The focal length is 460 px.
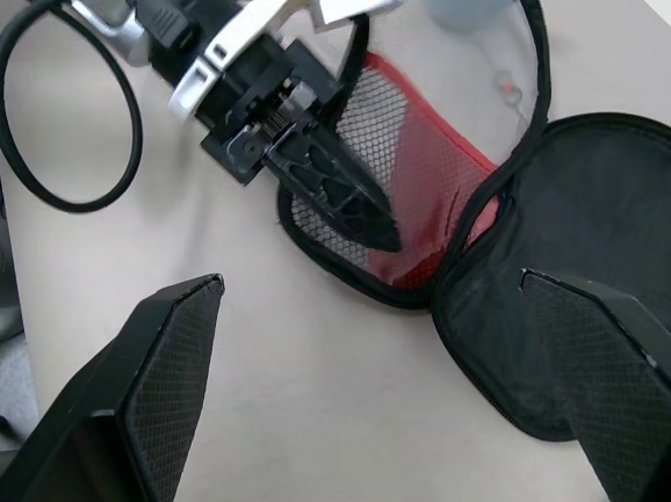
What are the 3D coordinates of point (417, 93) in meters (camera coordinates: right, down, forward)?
(0.057, -0.110, 0.319)

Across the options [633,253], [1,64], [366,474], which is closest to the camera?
[1,64]

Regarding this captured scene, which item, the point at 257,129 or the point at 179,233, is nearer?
the point at 257,129

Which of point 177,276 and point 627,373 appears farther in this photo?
point 177,276

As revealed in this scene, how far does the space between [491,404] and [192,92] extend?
0.697ft

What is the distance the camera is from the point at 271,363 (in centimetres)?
23.3

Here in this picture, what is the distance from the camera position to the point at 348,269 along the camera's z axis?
0.258 metres

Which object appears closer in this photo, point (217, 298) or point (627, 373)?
point (627, 373)

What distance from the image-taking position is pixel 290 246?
10.26 inches

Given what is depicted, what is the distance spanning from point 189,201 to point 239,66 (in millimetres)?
112

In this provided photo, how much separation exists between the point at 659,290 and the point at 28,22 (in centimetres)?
36.4

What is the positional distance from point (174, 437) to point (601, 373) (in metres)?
0.071

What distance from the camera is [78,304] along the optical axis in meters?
0.230

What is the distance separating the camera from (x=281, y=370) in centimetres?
23.3

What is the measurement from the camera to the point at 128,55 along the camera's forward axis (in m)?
0.180

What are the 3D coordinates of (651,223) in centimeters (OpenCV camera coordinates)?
(21.9, -1.9, 32.0)

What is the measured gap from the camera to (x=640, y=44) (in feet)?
1.349

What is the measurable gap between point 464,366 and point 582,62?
0.952 feet

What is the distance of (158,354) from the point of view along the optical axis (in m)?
0.068

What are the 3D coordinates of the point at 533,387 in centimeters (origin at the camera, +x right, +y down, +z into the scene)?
(10.8, 7.5, 25.3)

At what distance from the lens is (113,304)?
0.763 ft

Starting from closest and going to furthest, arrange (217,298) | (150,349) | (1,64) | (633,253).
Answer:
1. (150,349)
2. (217,298)
3. (1,64)
4. (633,253)

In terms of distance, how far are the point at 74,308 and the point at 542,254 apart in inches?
10.77
